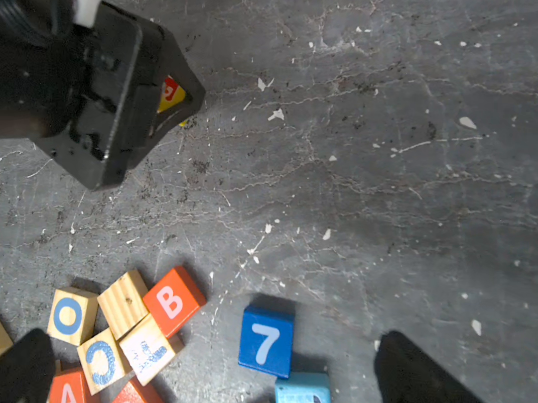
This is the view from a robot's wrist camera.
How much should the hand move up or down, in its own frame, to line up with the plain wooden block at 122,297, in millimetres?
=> 94 down
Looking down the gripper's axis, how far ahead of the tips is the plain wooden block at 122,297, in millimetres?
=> 99
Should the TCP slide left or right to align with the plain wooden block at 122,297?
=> left
